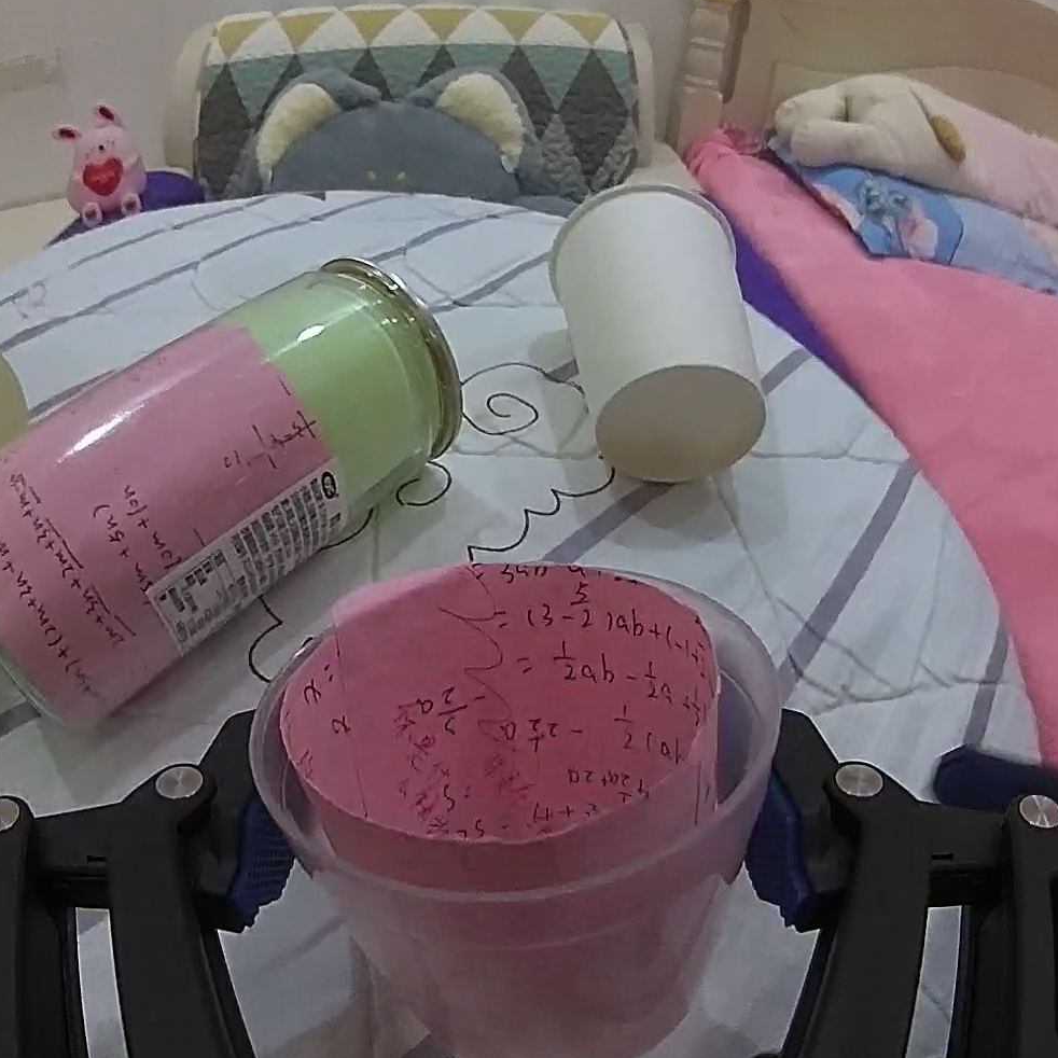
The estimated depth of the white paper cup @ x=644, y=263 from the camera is 0.195 m.
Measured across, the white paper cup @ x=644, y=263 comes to 0.054 m.
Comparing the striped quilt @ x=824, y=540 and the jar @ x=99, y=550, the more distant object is the striped quilt.
